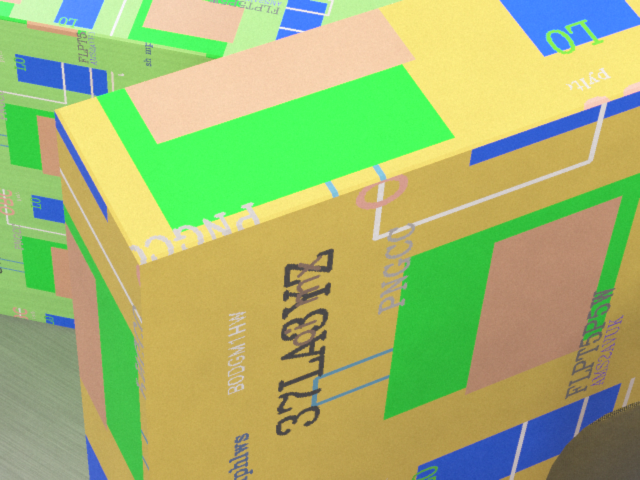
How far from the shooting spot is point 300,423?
508 millimetres

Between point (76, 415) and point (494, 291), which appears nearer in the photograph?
point (494, 291)

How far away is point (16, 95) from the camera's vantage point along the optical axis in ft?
2.173

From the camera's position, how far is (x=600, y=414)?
1.958 ft

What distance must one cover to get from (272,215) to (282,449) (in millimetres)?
107

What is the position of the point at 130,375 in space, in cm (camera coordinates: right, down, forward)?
(-5.0, 3.6, 47.0)

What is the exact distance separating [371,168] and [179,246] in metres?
0.053

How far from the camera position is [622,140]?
0.478 metres

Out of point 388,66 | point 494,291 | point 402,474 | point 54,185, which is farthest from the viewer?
point 54,185

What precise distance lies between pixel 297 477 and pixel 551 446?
0.107 metres

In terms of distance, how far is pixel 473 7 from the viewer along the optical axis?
18.88 inches

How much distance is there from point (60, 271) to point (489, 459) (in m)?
0.234

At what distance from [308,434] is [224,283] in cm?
8.9

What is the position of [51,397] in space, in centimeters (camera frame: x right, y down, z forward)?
(-11.2, 6.6, 74.8)

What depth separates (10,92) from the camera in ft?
2.171

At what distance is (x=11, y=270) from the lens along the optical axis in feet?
2.450

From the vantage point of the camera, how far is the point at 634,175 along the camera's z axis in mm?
494

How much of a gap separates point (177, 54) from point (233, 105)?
181mm

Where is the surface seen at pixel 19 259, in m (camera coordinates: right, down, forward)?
(-0.124, 0.008, 0.740)

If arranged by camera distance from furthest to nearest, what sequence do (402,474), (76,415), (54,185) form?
(76,415) → (54,185) → (402,474)

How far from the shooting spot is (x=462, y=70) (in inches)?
18.28

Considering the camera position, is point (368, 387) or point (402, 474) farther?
point (402, 474)
